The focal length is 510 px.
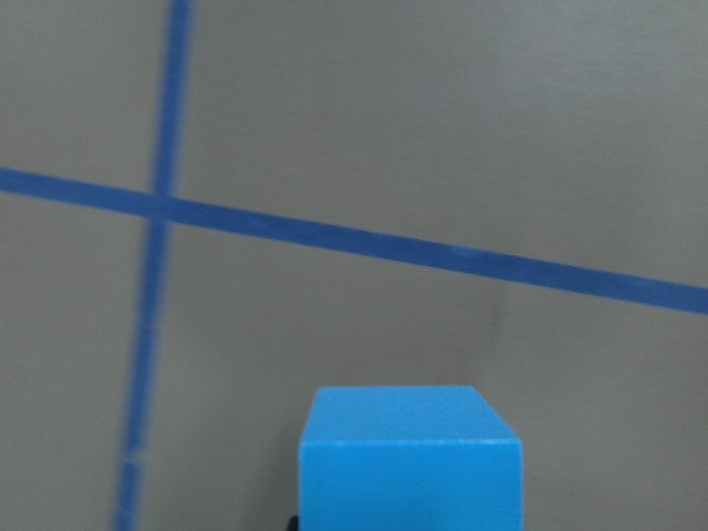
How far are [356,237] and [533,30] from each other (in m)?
0.103

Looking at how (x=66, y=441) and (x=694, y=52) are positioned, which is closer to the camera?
(x=694, y=52)

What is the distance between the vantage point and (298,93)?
20.3 centimetres

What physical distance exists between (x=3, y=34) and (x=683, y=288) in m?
0.291

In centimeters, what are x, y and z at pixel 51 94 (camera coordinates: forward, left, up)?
(21.2, 12.6, 7.0)

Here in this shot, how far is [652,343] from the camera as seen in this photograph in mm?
192

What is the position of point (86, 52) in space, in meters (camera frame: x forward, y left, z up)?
(0.210, 0.110, 0.087)

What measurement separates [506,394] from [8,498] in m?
0.214

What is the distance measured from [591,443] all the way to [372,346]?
9.1 centimetres

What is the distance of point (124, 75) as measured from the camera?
0.209 metres

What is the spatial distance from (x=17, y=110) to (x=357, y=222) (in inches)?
5.96

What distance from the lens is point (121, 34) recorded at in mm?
208

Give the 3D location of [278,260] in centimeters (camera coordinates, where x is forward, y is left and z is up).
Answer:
(20.5, 3.0, 0.1)

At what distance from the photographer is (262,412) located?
0.676 feet

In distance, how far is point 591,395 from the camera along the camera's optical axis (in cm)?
19.4

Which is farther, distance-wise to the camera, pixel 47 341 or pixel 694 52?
pixel 47 341

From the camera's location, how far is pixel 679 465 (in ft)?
0.630

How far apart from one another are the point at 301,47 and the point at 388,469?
0.536 ft

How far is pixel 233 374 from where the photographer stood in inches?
8.14

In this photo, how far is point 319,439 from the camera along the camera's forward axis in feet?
0.349
